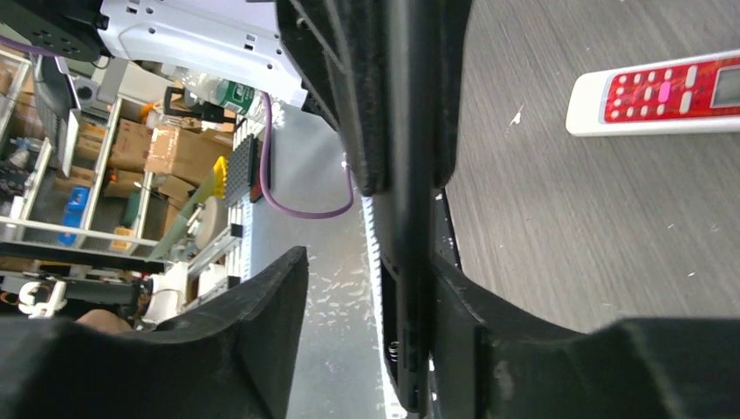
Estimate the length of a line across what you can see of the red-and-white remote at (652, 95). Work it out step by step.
Real size ≈ 5.4 cm
Opposite edges: (652, 63), (654, 133)
Size in pixels = √((654 - 652)² + (133 - 63)²) = 70 px
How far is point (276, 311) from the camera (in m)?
0.086
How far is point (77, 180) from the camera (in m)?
3.127
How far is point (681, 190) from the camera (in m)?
0.263
